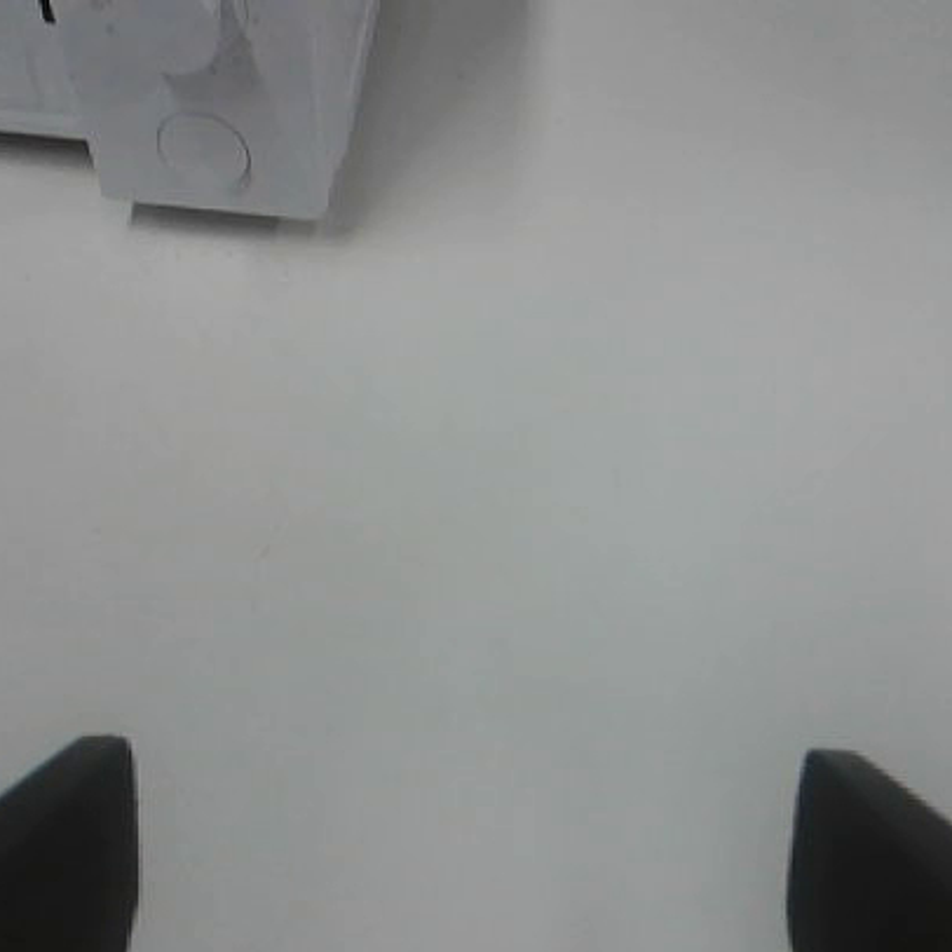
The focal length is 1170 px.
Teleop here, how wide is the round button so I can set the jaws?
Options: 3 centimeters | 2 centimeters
3 centimeters
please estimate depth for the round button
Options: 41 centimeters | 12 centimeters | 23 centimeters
41 centimeters
